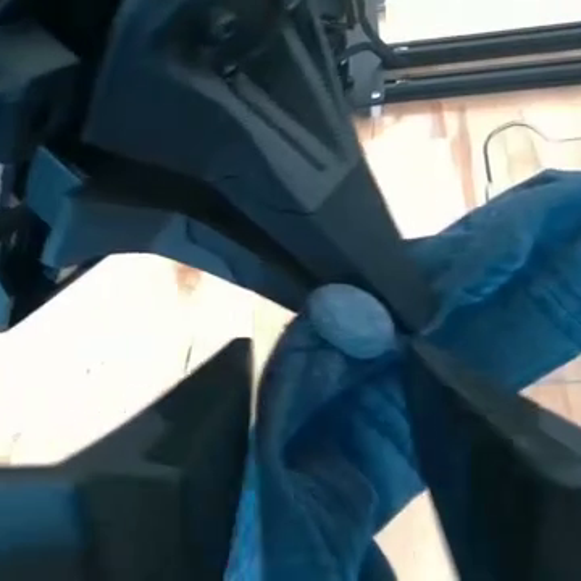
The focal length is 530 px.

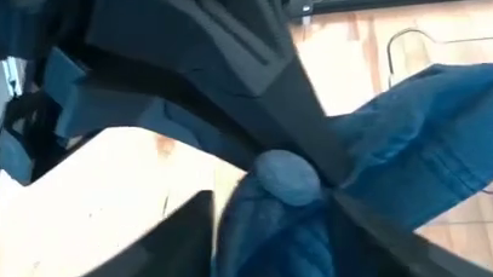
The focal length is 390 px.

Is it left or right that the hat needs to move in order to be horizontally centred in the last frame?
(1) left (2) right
1
